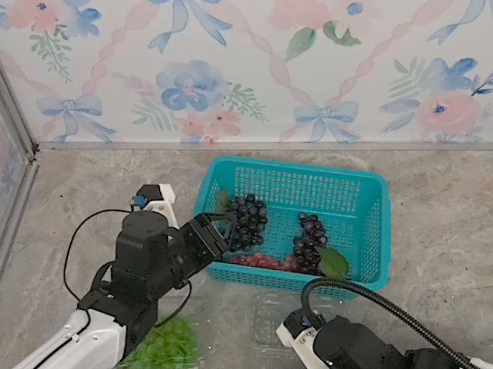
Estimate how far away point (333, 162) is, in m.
1.207
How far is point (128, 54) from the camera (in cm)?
107.9
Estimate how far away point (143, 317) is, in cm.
63.8
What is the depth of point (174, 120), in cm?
121.1
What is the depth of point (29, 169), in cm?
123.7
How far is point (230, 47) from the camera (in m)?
1.071
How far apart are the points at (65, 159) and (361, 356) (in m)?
0.869
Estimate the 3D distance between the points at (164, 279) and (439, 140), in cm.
83.4
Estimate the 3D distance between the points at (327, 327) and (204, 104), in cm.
67.7
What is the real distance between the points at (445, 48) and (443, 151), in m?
0.258
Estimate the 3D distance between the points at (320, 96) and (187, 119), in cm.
30.0
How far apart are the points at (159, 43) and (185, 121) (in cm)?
20.3
